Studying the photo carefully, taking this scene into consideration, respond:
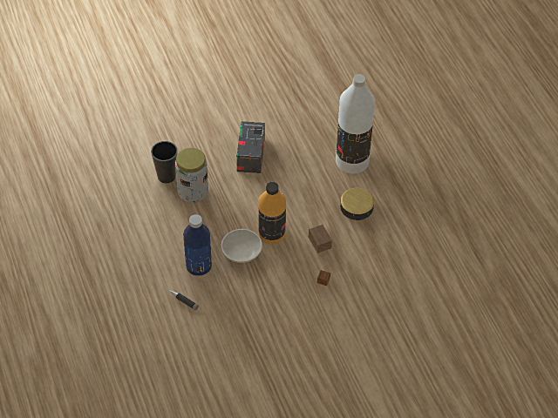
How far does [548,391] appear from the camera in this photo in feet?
9.451

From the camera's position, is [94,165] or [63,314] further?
[94,165]

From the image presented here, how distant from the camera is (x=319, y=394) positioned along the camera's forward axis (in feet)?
9.414

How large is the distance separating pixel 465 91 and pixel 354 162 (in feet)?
1.435

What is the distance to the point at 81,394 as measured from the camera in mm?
2865

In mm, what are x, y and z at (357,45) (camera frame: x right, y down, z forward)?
(222, -465, 3567)

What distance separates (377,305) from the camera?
3022mm

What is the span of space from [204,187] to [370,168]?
444 mm

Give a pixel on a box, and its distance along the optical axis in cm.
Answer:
[250, 147], 324.0 cm

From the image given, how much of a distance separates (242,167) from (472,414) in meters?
0.886

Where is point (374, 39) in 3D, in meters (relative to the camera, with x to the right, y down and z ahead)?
(0.273, -0.484, 3.583)

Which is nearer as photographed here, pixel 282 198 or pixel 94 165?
pixel 282 198

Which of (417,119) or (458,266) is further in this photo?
(417,119)

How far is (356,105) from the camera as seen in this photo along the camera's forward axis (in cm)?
308.4

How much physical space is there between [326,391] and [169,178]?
727 millimetres

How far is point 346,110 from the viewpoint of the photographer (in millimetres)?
3098

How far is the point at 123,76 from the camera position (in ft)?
11.433

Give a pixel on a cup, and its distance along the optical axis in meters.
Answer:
[165, 160], 3.164 meters

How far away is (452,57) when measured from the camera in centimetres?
354.3
